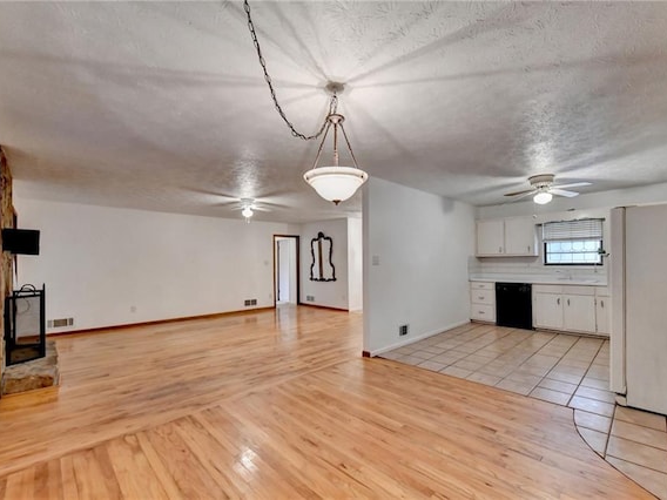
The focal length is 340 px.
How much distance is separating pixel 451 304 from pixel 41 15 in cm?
610

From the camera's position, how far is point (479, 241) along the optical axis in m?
6.94

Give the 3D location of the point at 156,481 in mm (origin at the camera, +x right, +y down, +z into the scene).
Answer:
(-1059, 1390, 2026)

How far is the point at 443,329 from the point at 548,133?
147 inches

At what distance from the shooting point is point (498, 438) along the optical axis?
2474 mm

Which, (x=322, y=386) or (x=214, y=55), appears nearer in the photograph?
(x=214, y=55)

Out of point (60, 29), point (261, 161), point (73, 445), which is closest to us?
point (60, 29)

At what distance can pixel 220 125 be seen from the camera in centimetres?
275

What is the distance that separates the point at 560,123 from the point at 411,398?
107 inches

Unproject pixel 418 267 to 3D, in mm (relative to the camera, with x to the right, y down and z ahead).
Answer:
(1350, 269, 5339)

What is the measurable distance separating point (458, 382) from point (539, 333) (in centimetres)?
298

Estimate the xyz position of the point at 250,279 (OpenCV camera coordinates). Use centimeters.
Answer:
(-214, 78, 875)

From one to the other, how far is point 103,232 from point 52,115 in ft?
15.3

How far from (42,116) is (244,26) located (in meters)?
2.07

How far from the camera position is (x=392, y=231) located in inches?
192

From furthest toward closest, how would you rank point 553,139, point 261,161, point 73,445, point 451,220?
point 451,220
point 261,161
point 553,139
point 73,445

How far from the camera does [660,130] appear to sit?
2.92 m

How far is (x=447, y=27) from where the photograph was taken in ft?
5.22

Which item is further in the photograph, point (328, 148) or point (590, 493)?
point (328, 148)

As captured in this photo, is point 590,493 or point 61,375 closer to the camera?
point 590,493

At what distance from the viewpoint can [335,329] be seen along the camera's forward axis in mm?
6348

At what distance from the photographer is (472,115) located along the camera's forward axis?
2588mm

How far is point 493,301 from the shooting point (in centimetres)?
637
